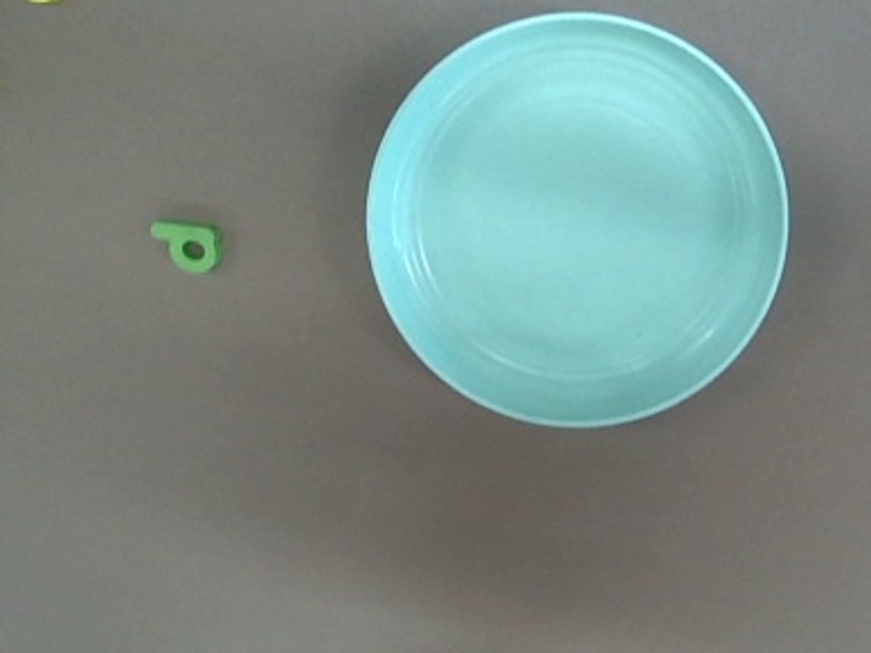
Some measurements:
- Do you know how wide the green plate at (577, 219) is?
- 19.9 cm.
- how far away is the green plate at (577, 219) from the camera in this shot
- 43.0 cm.
